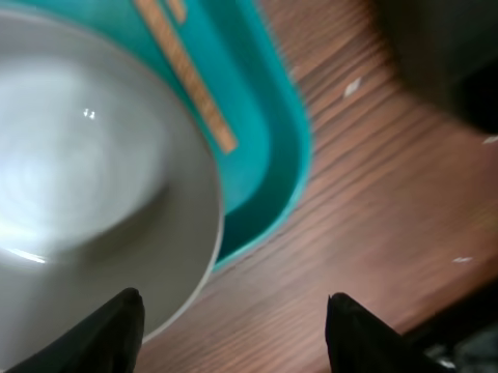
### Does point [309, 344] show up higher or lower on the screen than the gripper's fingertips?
lower

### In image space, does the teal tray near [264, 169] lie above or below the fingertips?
above

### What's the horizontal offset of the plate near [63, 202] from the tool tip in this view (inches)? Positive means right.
-2.9

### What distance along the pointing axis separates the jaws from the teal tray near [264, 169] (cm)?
8.0

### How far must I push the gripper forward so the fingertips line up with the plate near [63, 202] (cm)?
5.8

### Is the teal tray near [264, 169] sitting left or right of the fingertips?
right

